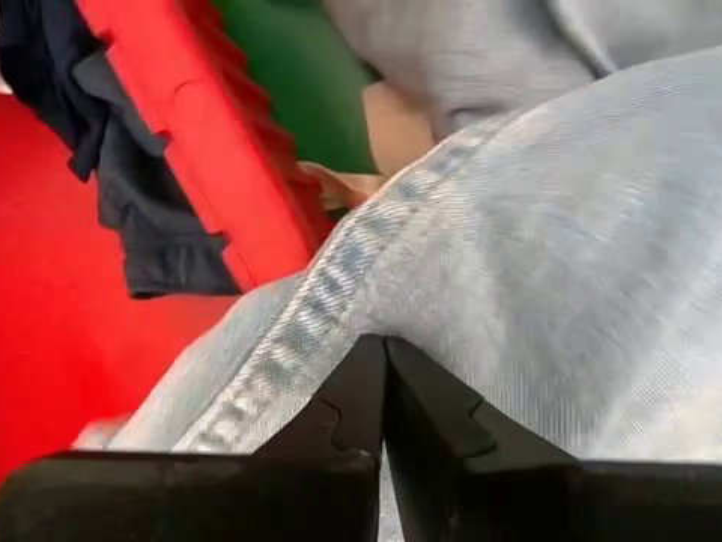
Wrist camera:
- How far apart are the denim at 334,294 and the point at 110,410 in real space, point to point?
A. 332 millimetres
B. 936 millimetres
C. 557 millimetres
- A. 332 millimetres
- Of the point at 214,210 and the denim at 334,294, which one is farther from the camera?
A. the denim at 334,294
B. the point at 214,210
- B. the point at 214,210
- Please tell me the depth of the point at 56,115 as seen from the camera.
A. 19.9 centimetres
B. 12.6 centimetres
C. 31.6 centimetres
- C. 31.6 centimetres
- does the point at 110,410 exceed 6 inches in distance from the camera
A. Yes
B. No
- A. Yes
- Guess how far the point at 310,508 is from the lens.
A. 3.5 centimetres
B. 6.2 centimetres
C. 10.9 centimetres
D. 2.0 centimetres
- A. 3.5 centimetres
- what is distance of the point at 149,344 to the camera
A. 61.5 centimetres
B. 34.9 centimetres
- B. 34.9 centimetres
